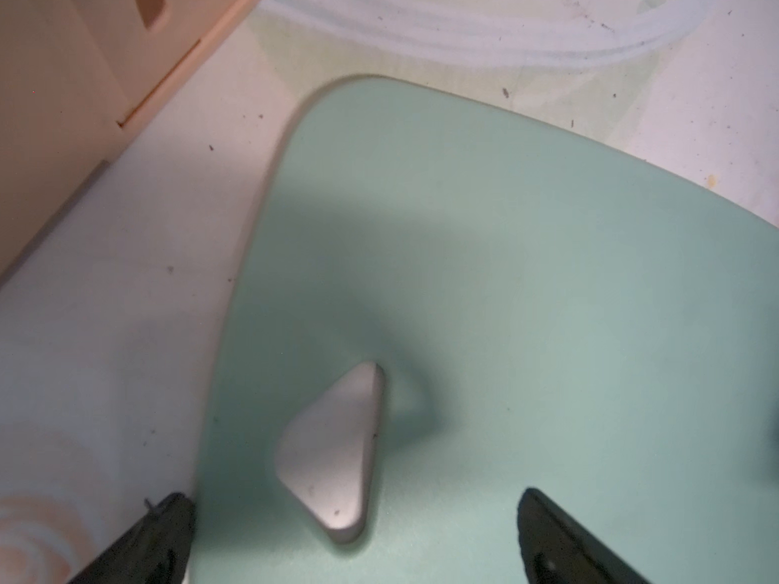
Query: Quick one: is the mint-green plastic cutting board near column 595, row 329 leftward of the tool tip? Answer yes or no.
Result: no
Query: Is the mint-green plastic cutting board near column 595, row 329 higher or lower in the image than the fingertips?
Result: higher
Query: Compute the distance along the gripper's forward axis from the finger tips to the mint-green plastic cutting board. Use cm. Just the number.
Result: 5.6
